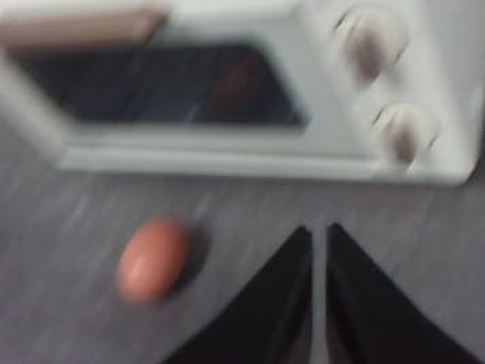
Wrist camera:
**Question:** So how far away from us is the egg in this picture in cm? Reply in plain English.
**Answer:** Seen from the camera, the egg lies at a depth of 41.8cm.

**Question:** Looking at the egg, how wide is it in cm? Reply in plain English.
**Answer:** The egg is approximately 4.4cm in width.

**Question:** Guess the length of the egg. Answer in cm. Reply in plain English.
**Answer:** Lengthwise, the egg comes in at around 6.4cm.

